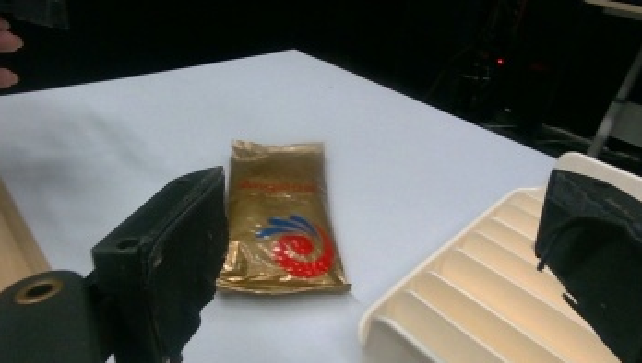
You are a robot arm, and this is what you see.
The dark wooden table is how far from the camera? not found
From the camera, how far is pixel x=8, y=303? 2.5 in
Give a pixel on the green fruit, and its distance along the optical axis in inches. green fruit not found
